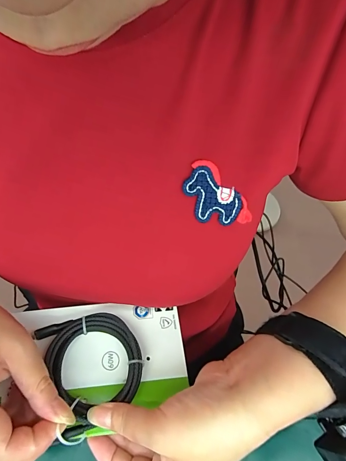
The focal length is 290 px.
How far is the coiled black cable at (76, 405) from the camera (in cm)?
23.7
